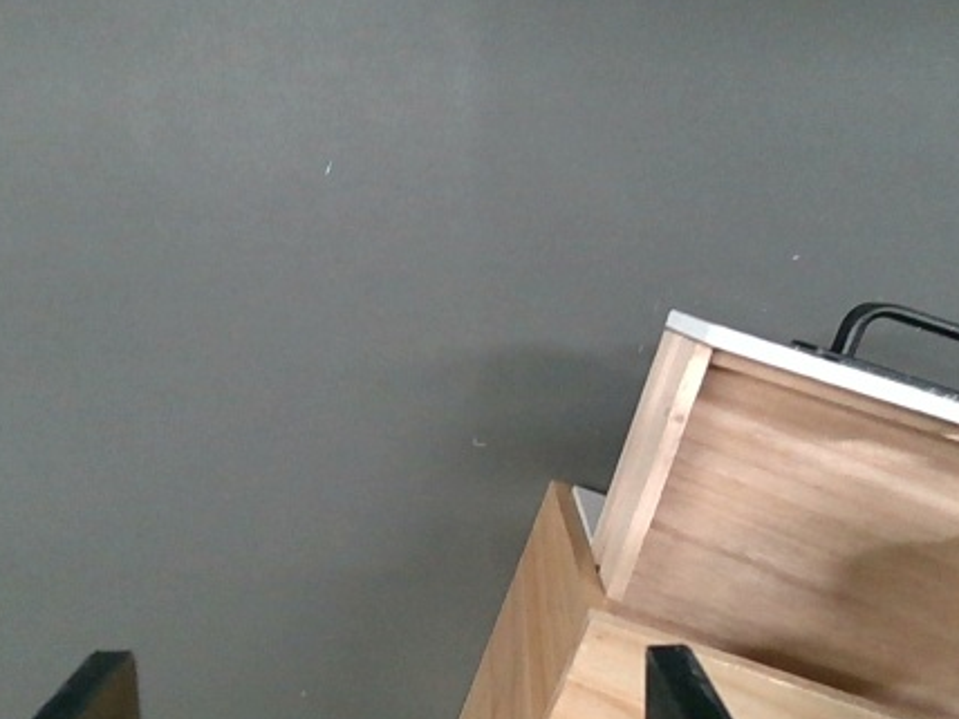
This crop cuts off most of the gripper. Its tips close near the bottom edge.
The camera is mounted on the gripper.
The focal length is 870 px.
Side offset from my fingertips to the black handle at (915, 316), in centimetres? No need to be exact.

right by 23

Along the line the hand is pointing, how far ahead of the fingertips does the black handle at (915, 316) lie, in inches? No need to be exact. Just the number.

10

